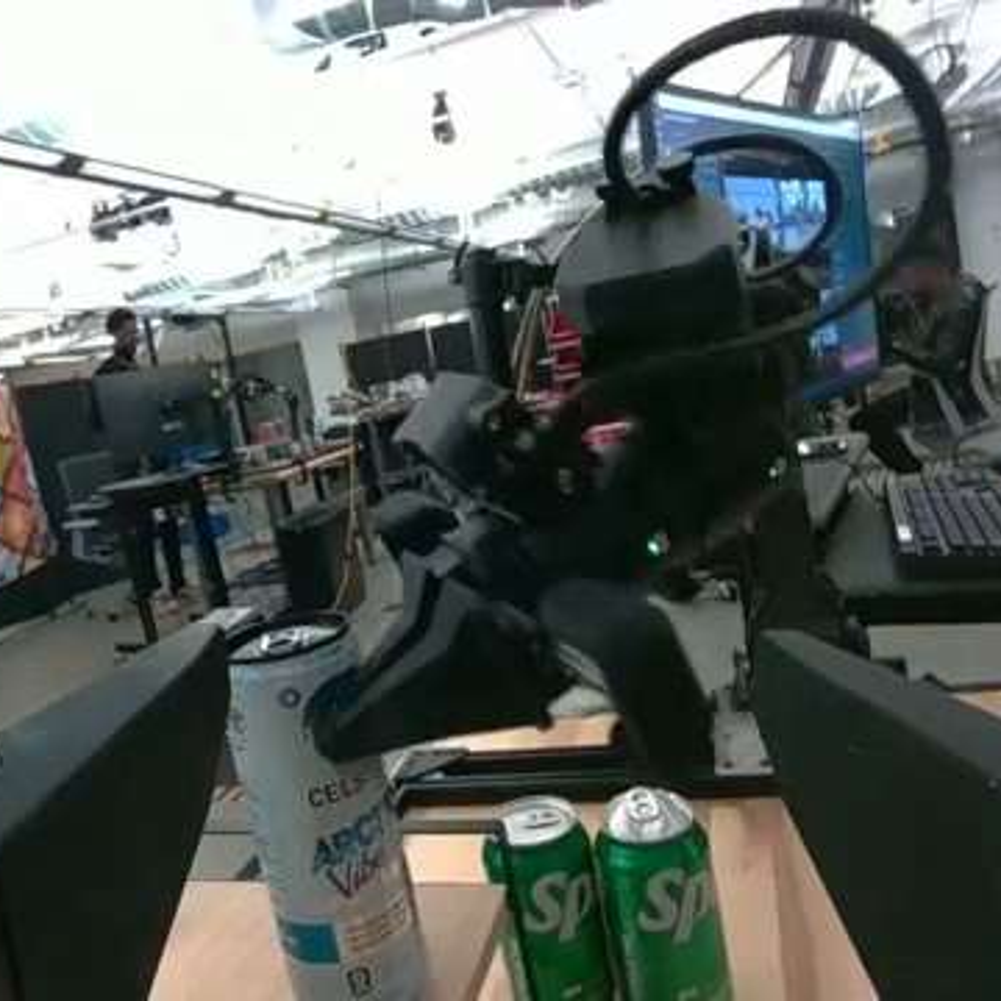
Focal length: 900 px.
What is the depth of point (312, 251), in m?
5.586
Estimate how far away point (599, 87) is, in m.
4.918
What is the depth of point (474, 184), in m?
5.265
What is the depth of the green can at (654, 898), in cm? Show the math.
Real size ≈ 6.1 cm
Opposite edges: (604, 907), (713, 888)
Size in pixels = √((713 - 604)² + (907 - 888)²) = 111 px
Distance = focal length × real size / size in pixels = 900 × 6.1 / 111 = 49.5 cm
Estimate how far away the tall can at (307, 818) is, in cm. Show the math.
Real size ≈ 5.3 cm
Opposite edges: (255, 830), (387, 800)
Size in pixels = √((387 - 255)² + (830 - 800)²) = 135 px
Distance = focal length × real size / size in pixels = 900 × 5.3 / 135 = 35.3 cm
